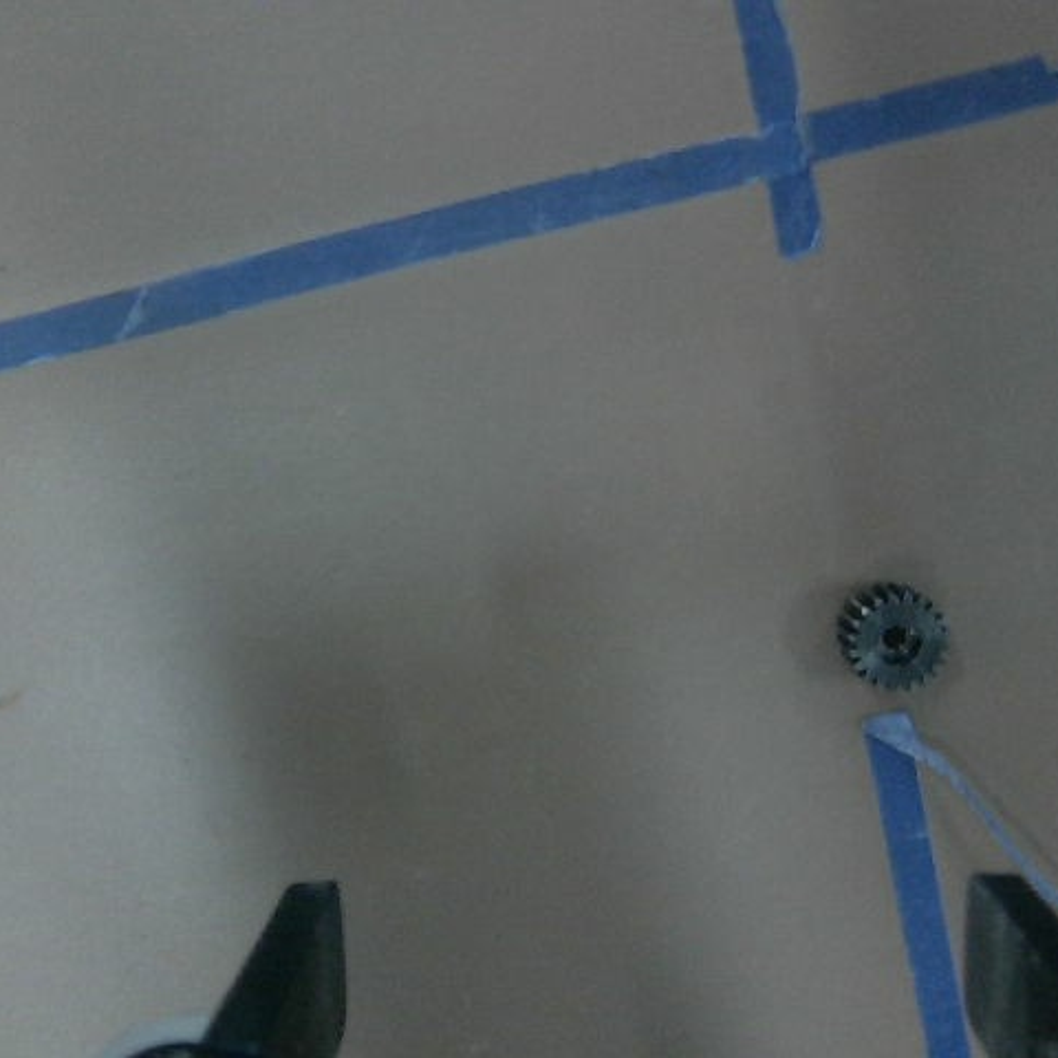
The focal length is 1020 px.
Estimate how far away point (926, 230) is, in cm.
21.2
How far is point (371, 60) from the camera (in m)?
0.207
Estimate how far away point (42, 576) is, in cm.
22.4
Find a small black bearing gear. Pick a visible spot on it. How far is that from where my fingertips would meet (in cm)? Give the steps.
Where the fingertips would meet: at (647, 899), depth ≈ 16.0 cm
Small black bearing gear: at (893, 633), depth ≈ 22.2 cm
Ahead = object depth − fingertip depth = 22.2 − 16.0 = 6.2 cm
Right of the fingertips ≈ 5.8 cm
Down from the fingertips ≈ -3.6 cm
Straight-line distance = √(ahead² + right² + down²) = √(6.2² + 5.8² + (-3.6)²) = 9.2 cm
